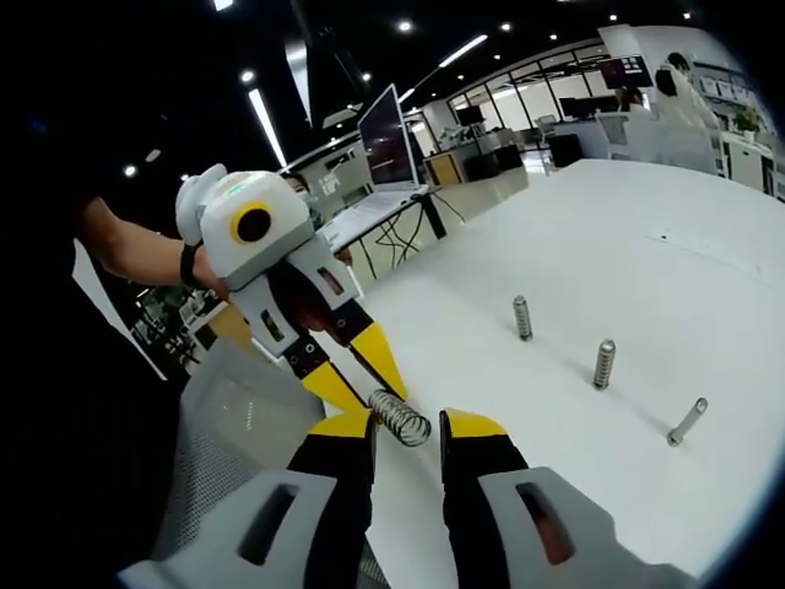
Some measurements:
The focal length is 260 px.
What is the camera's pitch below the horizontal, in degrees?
27
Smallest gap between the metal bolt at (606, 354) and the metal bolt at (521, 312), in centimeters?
10
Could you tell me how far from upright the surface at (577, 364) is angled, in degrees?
90
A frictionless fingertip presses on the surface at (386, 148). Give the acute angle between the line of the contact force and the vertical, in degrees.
79
